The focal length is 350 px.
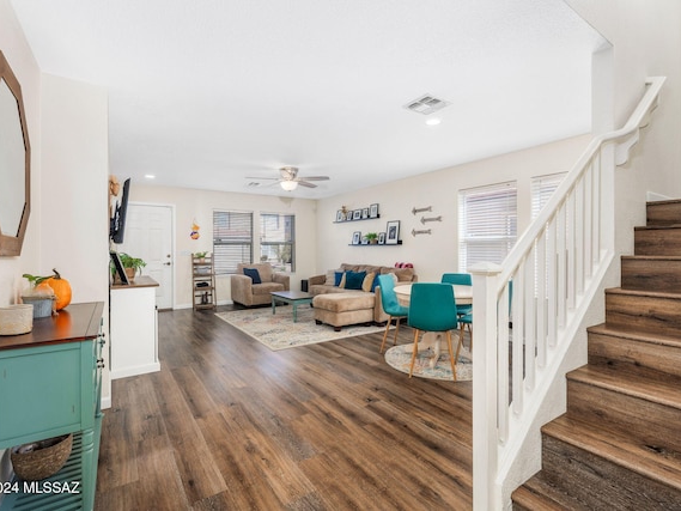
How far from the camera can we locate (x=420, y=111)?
324 centimetres

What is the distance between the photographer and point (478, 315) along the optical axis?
133 centimetres

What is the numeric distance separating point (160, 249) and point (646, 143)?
7.52 m

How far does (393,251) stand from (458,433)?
180 inches

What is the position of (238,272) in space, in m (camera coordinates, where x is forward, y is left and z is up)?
(7.78, 2.24, -0.37)

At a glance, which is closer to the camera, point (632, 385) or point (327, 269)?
point (632, 385)

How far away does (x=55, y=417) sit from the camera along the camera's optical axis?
1447 mm

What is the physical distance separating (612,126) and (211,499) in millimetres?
2978

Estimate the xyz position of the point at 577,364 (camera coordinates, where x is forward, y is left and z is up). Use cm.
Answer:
(164, -117, -53)

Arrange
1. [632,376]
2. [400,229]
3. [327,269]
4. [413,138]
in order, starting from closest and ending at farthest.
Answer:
1. [632,376]
2. [413,138]
3. [400,229]
4. [327,269]

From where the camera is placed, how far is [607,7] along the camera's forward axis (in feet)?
6.63

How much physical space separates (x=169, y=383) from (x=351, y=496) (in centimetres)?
223

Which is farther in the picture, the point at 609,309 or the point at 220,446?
the point at 220,446

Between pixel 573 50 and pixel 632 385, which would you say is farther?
pixel 573 50

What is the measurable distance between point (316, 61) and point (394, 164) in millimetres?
3110

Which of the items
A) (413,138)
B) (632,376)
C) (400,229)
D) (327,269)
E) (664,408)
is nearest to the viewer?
(664,408)

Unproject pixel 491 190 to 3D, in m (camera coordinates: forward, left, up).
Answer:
(4.87, -2.18, 0.93)

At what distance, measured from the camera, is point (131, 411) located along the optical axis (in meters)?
2.72

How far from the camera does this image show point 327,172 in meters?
5.90

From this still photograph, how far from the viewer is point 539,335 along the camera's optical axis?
1.54 m

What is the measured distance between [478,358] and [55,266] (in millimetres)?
2948

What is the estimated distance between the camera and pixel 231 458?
6.72 feet

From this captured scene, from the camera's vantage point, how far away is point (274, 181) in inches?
255
